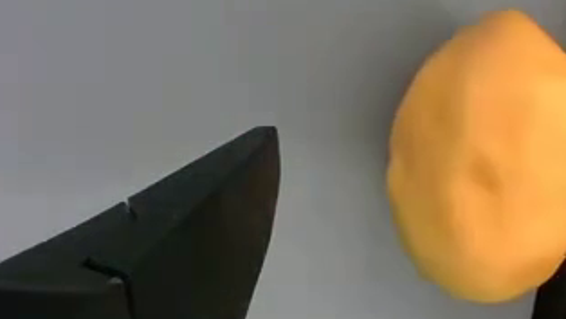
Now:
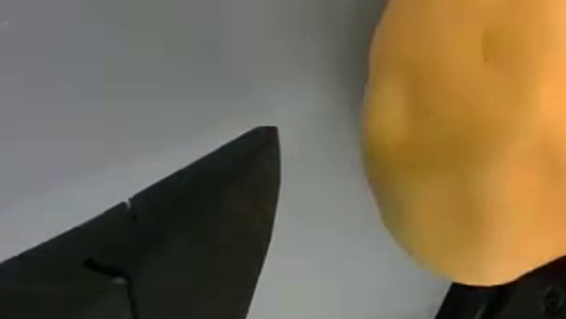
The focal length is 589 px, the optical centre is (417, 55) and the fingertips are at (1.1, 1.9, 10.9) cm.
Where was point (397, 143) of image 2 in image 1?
[399, 189]
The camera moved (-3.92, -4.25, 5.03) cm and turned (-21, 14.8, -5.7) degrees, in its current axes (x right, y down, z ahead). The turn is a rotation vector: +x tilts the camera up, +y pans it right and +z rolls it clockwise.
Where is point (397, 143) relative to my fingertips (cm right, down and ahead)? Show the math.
Same point in image 1: (399, 189)
Lens distortion: small
Without the rotation = (399, 189) rotated by (21, -14.8, 5.7) degrees = (239, -40)
Disparity in y = -40 - 143 = -183 px
Pixels from centre = -40 - 55 = -95 px
Depth = (focal length * move down - pixels from centre * move ahead) / disparity = (589 * (-4.25) - (-95) * 5.03) / (-183) = (-2503.25 - (-477.85)) / (-183) = -2025.4 / (-183) = 11.1 cm
Right of the camera = (x - centre x) * depth / focal length = (397 - 417) * 11.1 / 589 = -0.4 cm
Down from the camera = (y - centre y) * depth / focal length = (143 - 55) * 11.1 / 589 = 1.7 cm
Offset = (right, down, depth) - fingertips = (-0.4, 1.7, 11.1) - (1.1, 1.9, 10.9) = (-1.5, -0.2, 0.2) cm
Between the fingers? yes
